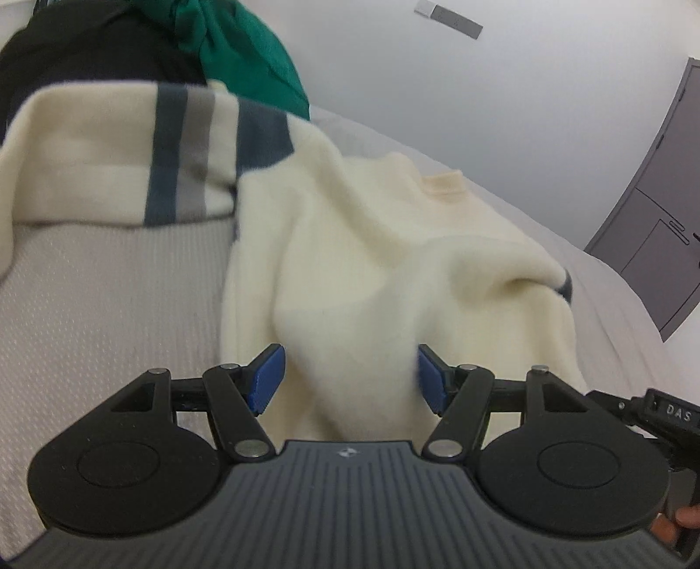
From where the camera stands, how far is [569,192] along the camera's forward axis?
155.7 cm

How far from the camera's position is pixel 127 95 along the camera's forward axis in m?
0.206

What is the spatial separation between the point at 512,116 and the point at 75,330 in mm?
1848

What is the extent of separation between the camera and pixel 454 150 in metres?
1.603

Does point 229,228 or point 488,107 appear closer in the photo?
point 229,228

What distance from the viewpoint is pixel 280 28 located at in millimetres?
1374

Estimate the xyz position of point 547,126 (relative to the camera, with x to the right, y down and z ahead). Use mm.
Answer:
(1040, -806, 1405)

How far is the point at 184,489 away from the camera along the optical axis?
0.045 meters

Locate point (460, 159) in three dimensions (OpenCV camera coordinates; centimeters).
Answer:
(57.5, -63.1, 162.0)

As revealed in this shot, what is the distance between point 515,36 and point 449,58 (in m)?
0.391

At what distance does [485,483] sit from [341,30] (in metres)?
1.856

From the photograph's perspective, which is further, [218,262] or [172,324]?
[218,262]

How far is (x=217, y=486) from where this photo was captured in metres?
0.049

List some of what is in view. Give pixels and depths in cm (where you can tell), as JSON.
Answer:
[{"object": "bed", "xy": [109, 307], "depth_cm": 19.6}, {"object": "green garment", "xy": [245, 57], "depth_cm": 36.5}, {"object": "cream knit sweater", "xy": [350, 245]}, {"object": "grey door", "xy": [656, 219]}]

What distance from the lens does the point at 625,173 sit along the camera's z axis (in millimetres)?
1389

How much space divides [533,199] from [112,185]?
1.903 meters

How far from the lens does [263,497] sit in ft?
0.154

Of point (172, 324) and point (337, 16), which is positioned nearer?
point (172, 324)
